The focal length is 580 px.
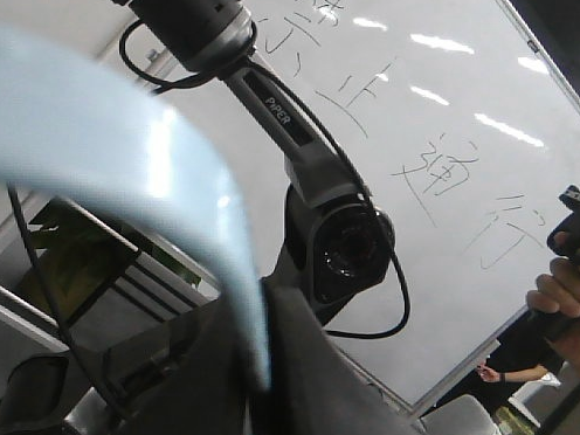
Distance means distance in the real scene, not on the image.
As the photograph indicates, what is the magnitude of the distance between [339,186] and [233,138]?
2.804 ft

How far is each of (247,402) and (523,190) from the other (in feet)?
4.91

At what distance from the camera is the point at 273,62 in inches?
47.54

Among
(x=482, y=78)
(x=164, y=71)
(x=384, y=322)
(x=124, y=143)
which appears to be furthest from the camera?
(x=384, y=322)

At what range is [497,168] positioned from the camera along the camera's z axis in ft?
4.68

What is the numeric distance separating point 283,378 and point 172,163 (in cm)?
3.7

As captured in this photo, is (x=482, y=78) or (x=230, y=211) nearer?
(x=230, y=211)

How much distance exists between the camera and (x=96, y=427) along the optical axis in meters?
0.45

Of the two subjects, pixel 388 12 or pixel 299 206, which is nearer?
pixel 299 206

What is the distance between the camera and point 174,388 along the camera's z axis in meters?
0.08

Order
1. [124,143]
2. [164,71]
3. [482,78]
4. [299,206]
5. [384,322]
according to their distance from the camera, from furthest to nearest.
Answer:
1. [384,322]
2. [482,78]
3. [164,71]
4. [299,206]
5. [124,143]

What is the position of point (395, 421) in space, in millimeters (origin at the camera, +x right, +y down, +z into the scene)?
(13, 25, 74)

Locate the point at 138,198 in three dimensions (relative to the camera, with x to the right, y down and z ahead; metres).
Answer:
(-0.017, -0.002, 0.064)

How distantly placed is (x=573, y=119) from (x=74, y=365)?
4.357 ft

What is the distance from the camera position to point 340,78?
4.113 feet

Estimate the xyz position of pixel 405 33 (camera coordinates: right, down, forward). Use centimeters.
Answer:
(25.0, -40.2, 124.8)

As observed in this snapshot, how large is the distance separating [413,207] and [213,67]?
108.4 cm

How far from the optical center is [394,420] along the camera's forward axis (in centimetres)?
7.5

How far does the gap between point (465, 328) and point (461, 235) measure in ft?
0.90

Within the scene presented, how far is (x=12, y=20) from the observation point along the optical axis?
52.96 inches

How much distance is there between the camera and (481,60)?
51.61 inches

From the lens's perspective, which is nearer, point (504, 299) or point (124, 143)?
point (124, 143)

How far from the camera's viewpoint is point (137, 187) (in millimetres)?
64
